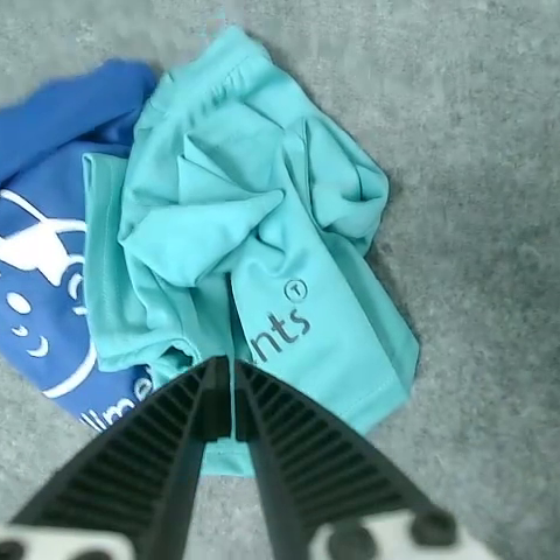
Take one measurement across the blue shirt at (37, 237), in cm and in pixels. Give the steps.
Real span ≈ 15.8 cm
Edges: (35, 385), (40, 86)
Apparent span = √((40 - 35)² + (385 - 86)²) = 299 px
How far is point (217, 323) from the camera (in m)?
0.259
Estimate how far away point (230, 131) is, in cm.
26.7
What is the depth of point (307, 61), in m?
0.294
